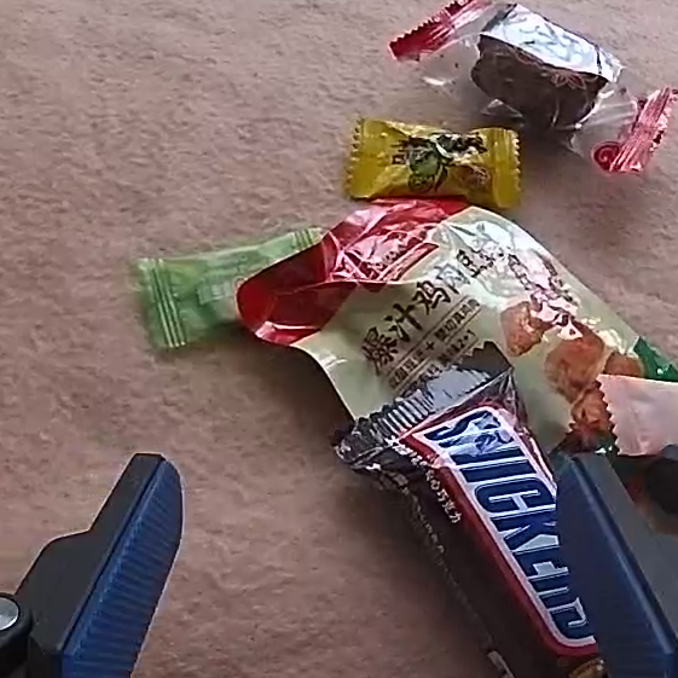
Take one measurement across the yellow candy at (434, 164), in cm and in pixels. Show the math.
Real size ≈ 5.0 cm
Endpoints: (345, 157), (521, 171)
Apparent size = sqrt((521 - 345)^2 + (171 - 157)^2) = 177 px
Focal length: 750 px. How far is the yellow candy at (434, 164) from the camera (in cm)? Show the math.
Distance from the camera = focal length * real size / apparent size = 750 * 5.0 / 177 = 21.2 cm
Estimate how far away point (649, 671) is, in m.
0.073
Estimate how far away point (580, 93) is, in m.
0.216
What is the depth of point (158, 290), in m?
0.173
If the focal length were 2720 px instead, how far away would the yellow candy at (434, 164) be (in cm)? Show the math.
Distance from the camera = focal length * real size / apparent size = 2720 * 5.0 / 177 = 76.8 cm
